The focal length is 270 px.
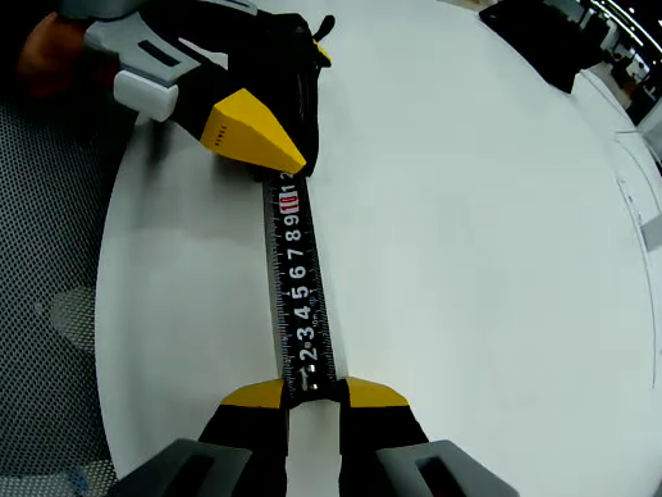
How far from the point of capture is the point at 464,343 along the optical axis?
0.439ft

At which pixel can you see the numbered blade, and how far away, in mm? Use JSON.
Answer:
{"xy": [295, 286], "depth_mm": 121}

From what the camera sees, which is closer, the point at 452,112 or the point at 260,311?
the point at 260,311

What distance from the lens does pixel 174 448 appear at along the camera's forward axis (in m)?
0.045

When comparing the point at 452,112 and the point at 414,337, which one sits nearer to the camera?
the point at 414,337

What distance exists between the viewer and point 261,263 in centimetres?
14.1

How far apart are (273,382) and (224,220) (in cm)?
9.5

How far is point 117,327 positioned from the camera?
0.122 m

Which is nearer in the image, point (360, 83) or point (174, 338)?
point (174, 338)

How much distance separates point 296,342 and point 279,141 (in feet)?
0.292

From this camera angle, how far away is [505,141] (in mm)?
187

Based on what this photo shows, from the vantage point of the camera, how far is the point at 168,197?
150 mm

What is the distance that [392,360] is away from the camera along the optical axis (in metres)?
0.129

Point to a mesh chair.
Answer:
(7, 304)

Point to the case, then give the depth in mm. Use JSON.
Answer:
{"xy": [282, 46], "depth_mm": 105}

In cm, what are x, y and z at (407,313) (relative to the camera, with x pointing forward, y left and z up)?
(13.8, -4.1, -3.4)

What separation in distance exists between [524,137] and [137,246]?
0.326 m

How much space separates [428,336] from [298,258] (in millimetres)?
80

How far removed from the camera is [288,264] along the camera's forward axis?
0.123 metres

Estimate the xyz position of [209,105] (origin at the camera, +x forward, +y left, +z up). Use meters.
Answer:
(0.093, 0.049, 0.059)
